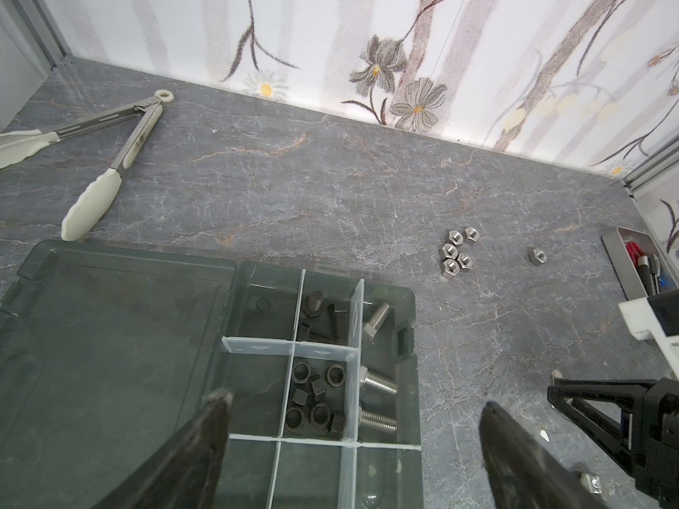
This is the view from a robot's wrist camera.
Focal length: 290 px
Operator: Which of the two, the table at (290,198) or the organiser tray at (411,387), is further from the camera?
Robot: the table
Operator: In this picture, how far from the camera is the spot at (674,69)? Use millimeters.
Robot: 482 mm
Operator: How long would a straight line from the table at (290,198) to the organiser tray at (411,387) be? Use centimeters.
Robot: 27.9 cm
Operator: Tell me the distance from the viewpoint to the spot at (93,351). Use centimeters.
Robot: 28.7 cm
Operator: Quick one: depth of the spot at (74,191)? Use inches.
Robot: 14.0 in
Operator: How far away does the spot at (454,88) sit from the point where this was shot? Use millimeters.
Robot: 516 mm
